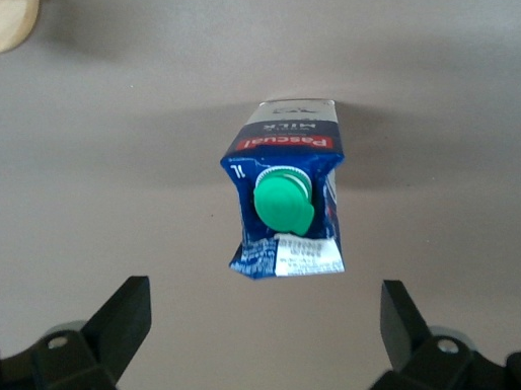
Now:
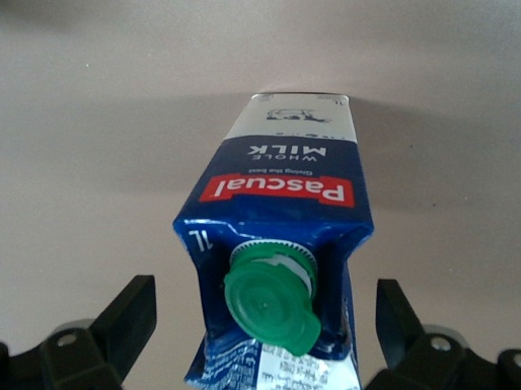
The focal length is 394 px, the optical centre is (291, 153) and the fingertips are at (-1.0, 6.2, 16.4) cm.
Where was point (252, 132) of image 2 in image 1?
[264, 119]
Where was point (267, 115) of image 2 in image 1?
[273, 111]
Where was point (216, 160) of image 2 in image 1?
[242, 133]
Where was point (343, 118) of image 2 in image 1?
[328, 110]
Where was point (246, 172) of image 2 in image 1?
[263, 136]
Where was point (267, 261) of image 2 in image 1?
[280, 176]
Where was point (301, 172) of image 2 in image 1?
[299, 134]
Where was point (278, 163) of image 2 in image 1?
[283, 131]
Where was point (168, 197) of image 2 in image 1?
[196, 189]
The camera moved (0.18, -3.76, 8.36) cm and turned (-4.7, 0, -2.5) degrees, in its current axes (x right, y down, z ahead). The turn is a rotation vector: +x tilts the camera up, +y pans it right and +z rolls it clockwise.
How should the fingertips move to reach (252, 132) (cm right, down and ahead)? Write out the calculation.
In image 1: (264, 119)
Lens distortion: small
Corrected for the turn = (264, 119) rotated by (4.7, 0, 2.5) degrees = (266, 85)
Disparity in y = 85 - 132 = -47 px
Pixels from centre = 85 - 153 = -68 px
Depth = (focal length × move down - pixels from centre × move ahead) / disparity = (394 × (-3.76) - (-68) × 8.36) / (-47) = (-1481.44 - (-568.48)) / (-47) = -912.96 / (-47) = 19.4 cm
Right of the camera = (x - centre x) × depth / focal length = (252 - 291) × 19.4 / 394 = -1.9 cm
Down from the camera = (y - centre y) × depth / focal length = (132 - 153) × 19.4 / 394 = -1.0 cm
From the fingertips = (right, down, depth) - fingertips = (-1.9, -1.0, 19.4) - (-1.0, 6.2, 16.4) = (-0.9, -7.2, 3.0) cm
Between the fingers? no
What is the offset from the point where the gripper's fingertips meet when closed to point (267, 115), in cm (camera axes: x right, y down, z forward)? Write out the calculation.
In image 1: (273, 111)
Lens distortion: small
Corrected for the turn = (273, 111) rotated by (4.7, 0, 2.5) degrees = (275, 77)
Disparity in y = 77 - 115 = -38 px
Pixels from centre = 77 - 153 = -76 px
Depth = (focal length × move down - pixels from centre × move ahead) / disparity = (394 × (-3.76) - (-76) × 8.36) / (-38) = (-1481.44 - (-635.36)) / (-38) = -846.08 / (-38) = 22.3 cm
Right of the camera = (x - centre x) × depth / focal length = (267 - 291) × 22.3 / 394 = -1.4 cm
Down from the camera = (y - centre y) × depth / focal length = (115 - 153) × 22.3 / 394 = -2.2 cm
From the fingertips = (right, down, depth) - fingertips = (-1.4, -2.2, 22.3) - (-1.0, 6.2, 16.4) = (-0.4, -8.4, 5.9) cm
Between the fingers? no
